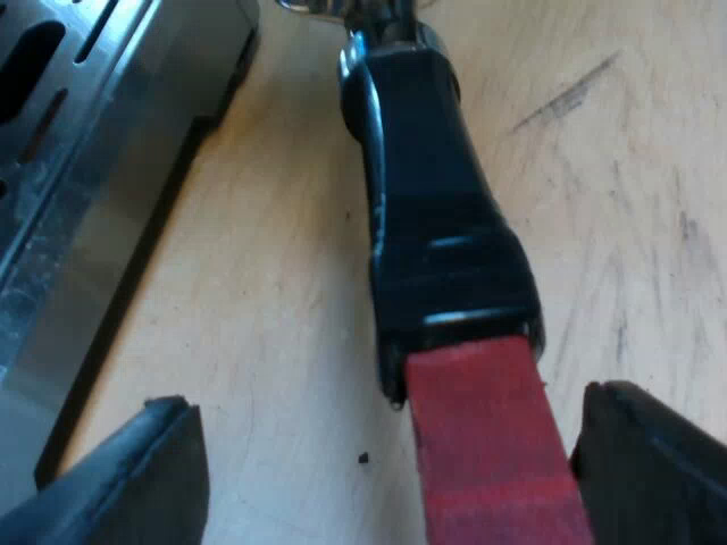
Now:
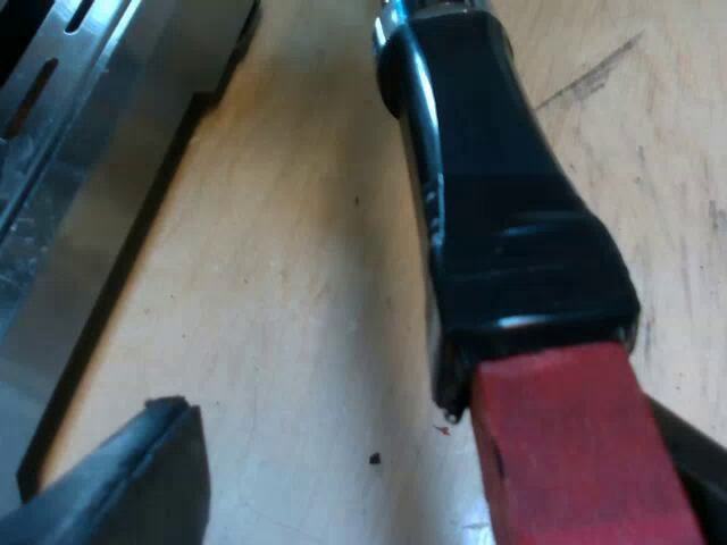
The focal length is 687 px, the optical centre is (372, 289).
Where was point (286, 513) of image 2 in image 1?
[282, 509]
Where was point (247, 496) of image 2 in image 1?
[245, 493]
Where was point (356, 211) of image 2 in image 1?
[347, 226]
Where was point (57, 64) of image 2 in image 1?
[67, 93]
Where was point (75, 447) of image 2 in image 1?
[85, 450]
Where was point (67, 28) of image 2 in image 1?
[76, 60]
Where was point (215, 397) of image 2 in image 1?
[216, 402]
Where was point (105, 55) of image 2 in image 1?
[110, 83]
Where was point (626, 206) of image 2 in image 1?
[601, 218]
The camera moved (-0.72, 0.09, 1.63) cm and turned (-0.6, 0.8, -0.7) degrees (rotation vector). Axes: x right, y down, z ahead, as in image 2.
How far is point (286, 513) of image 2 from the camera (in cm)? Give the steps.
Match in image 1: (282, 509)
Lens distortion: small
With the camera's turn undone = (282, 509) rotated by (0.6, -0.8, 0.7) degrees = (270, 500)
Parallax in x = 270 − 286 = -16 px
Pixels from centre = 270 − 372 = -102 px
Depth = (focal length × move right − pixels from centre × move ahead) ÷ parallax = (687 × (-0.72) − (-102) × 1.63) ÷ (-16) = (-494.64 − (-166.26)) ÷ (-16) = -328.38 ÷ (-16) = 20.5 cm
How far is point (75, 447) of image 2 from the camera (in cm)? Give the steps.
Match in image 1: (85, 450)
Lens distortion: small
With the camera's turn undone = (85, 450) rotated by (0.6, -0.8, 0.7) degrees = (72, 440)
Parallax in y = 440 − 447 = -7 px, too small to triangulate
Depth ≈ 22.6 cm
